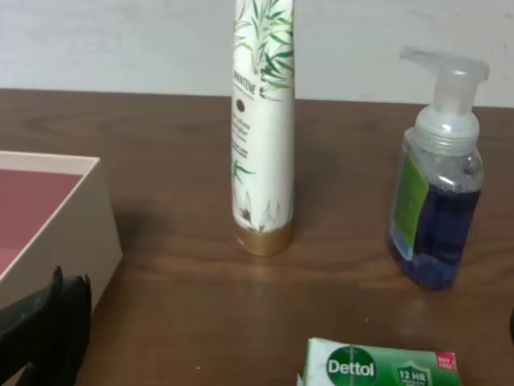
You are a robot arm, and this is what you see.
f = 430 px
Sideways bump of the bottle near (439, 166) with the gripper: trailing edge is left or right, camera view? Left
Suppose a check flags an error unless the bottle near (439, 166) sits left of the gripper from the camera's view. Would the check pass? No
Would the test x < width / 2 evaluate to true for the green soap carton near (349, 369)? No
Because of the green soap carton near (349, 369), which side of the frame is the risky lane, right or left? Right
